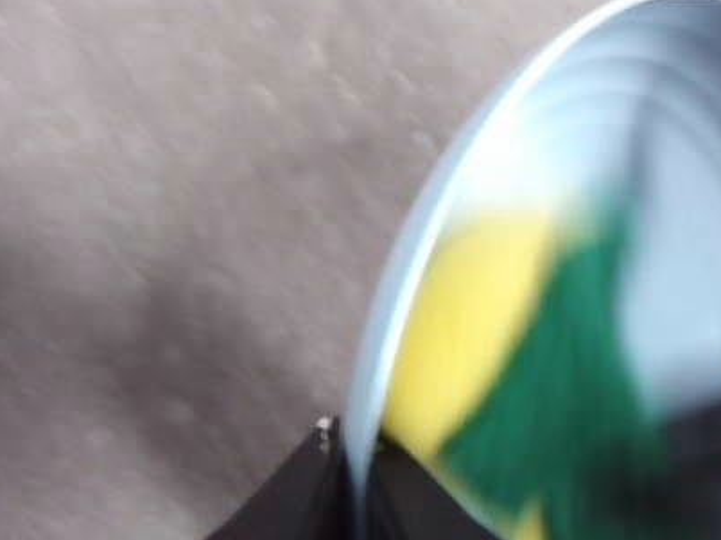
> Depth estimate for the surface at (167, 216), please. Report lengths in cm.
32.0 cm
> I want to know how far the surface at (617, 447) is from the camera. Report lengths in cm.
17.9 cm
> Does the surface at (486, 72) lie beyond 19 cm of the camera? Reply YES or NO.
YES
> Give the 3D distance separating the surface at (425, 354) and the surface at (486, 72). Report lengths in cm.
31.2 cm
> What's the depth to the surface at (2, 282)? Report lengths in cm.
28.3 cm
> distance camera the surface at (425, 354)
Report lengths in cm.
14.5 cm
